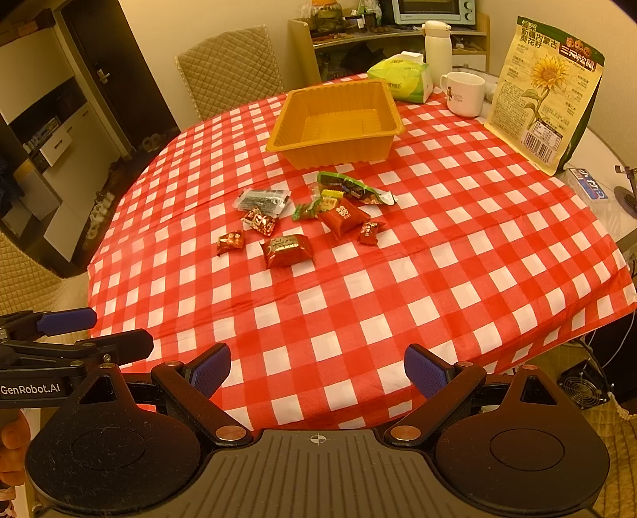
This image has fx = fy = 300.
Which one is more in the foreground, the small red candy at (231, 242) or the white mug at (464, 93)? Should be the small red candy.
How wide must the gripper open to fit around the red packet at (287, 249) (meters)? That'd be about 0.038m.
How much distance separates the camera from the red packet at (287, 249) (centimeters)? 35.9cm, roughly.
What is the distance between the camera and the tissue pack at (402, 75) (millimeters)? About 531mm from the camera.
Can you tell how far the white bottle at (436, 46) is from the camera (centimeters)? About 51.4cm.
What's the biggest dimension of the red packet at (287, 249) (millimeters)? I'd say 61mm.
